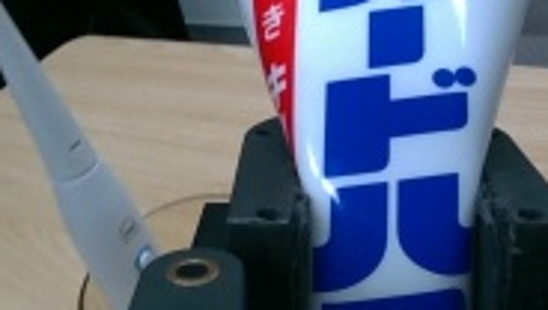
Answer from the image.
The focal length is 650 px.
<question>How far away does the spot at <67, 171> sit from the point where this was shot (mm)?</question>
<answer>187 millimeters, roughly.</answer>
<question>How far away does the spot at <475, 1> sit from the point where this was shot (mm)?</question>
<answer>80 millimeters, roughly.</answer>
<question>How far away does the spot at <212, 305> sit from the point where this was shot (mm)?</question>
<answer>66 millimeters, roughly.</answer>
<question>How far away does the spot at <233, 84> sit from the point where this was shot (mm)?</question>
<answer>522 millimeters, roughly.</answer>
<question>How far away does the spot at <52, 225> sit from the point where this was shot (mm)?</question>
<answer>441 millimeters, roughly.</answer>
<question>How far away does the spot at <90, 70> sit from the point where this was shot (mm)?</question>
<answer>611 millimeters, roughly.</answer>
